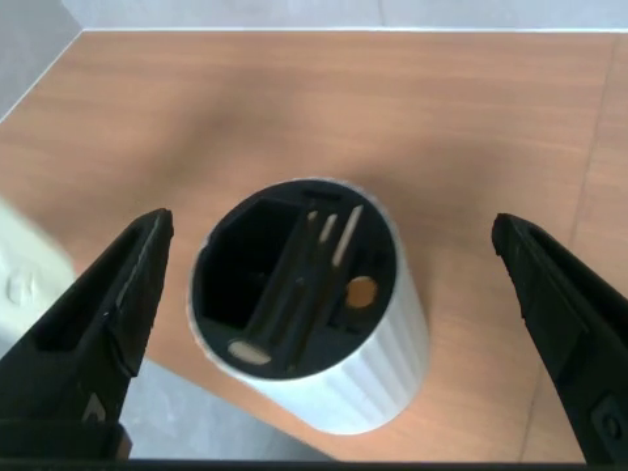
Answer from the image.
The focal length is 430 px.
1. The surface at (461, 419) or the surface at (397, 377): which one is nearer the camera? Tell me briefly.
That would be the surface at (397, 377).
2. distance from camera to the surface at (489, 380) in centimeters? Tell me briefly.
About 40.8cm from the camera.
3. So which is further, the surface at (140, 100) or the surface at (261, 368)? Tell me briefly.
It's the surface at (140, 100).
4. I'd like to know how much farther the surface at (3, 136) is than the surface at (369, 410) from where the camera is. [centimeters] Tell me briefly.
60.6cm, approximately.
